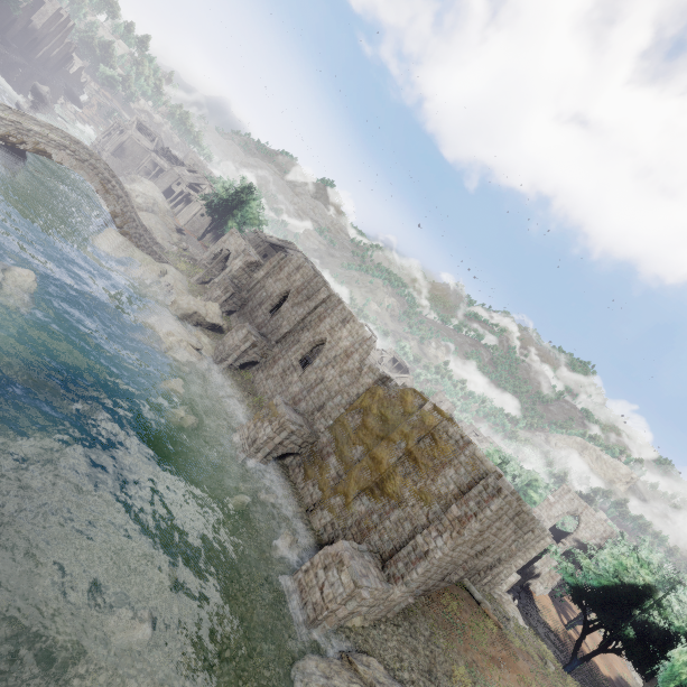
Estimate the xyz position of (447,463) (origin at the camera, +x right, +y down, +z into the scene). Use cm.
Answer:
(527, 606, 1811)

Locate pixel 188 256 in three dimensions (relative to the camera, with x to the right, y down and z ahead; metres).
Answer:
(-18.46, -10.42, 42.88)

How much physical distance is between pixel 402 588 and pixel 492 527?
5529 mm

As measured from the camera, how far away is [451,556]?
54.1 ft

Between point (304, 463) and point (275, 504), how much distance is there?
345 centimetres

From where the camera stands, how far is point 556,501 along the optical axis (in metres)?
39.9

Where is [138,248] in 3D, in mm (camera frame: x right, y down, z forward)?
(-20045, -9305, 35154)

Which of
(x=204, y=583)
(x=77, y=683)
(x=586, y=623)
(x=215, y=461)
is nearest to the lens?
(x=77, y=683)

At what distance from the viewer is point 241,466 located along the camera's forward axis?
2043 cm

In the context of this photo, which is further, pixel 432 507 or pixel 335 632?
pixel 432 507

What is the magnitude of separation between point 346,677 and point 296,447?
1126 cm

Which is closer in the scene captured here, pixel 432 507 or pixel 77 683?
pixel 77 683

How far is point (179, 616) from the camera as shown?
11.6 meters

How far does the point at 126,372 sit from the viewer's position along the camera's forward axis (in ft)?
65.8

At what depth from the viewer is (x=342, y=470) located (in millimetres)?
20901

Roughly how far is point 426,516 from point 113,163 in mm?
85144

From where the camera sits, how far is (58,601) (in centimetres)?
968

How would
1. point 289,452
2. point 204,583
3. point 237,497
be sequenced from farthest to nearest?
point 289,452 > point 237,497 > point 204,583

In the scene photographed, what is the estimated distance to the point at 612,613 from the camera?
23.8m

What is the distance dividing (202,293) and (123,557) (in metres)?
29.2

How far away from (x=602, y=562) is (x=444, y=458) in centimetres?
1842

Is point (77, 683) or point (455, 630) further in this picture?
point (455, 630)

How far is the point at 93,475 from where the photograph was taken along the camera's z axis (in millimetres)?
13692
